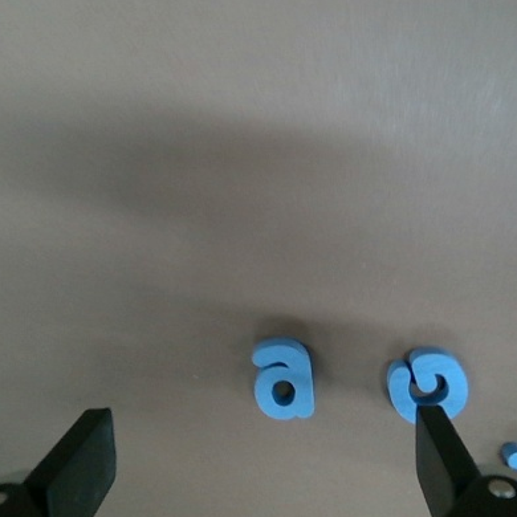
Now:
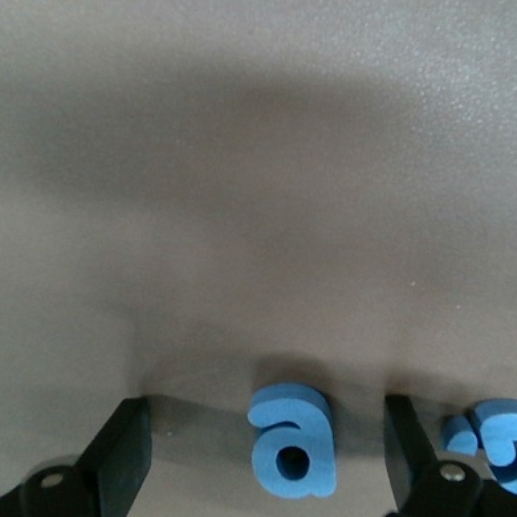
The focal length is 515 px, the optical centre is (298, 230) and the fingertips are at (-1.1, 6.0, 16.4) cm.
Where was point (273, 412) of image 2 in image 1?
[269, 355]
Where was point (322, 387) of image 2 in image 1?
[303, 339]
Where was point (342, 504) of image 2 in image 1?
[319, 424]
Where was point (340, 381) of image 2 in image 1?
[314, 334]
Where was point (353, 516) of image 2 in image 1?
[325, 432]
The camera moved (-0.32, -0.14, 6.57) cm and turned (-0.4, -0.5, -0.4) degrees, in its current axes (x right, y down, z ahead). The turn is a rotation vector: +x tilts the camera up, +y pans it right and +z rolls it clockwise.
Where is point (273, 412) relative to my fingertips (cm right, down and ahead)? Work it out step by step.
Match in image 1: (269, 355)
Lens distortion: small
With the camera's turn undone = (269, 355) rotated by (0.4, 0.5, 0.4) degrees = (273, 351)
Shift in y = 351 - 412 = -61 px
Pixels from centre = 351 - 230 = 121 px
Depth = (focal length · move down - pixels from centre · move ahead) / shift = (515 · (-0.14) - 121 · 6.57) / (-61) = (-72.1 - 794.97) / (-61) = -867.07 / (-61) = 14.2 cm
Right of the camera = (x - centre x) · depth / focal length = (273 - 298) · 14.2 / 515 = -0.7 cm
Down from the camera = (y - centre y) · depth / focal length = (412 - 230) · 14.2 / 515 = 5.0 cm
From the fingertips = (right, down, depth) - fingertips = (-0.7, 5.0, 14.2) - (-1.1, 6.0, 16.4) = (0.4, -1.0, -2.2) cm
Would closing now pinch that exact spot? maybe
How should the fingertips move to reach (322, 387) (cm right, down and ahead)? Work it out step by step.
Match in image 1: (303, 339)
Lens distortion: small
With the camera's turn undone = (303, 339) rotated by (0.4, 0.5, 0.4) degrees = (307, 335)
Shift in y = 335 - 387 = -52 px
Pixels from centre = 335 - 230 = 105 px
Depth = (focal length · move down - pixels from centre · move ahead) / shift = (515 · (-0.14) - 105 · 6.57) / (-52) = (-72.1 - 689.85) / (-52) = -761.95 / (-52) = 14.7 cm
Right of the camera = (x - centre x) · depth / focal length = (322 - 298) · 14.7 / 515 = 0.7 cm
Down from the camera = (y - centre y) · depth / focal length = (387 - 230) · 14.7 / 515 = 4.5 cm
From the fingertips = (right, down, depth) - fingertips = (0.7, 4.5, 14.7) - (-1.1, 6.0, 16.4) = (1.8, -1.5, -1.7) cm
Would closing now pinch that exact spot? maybe
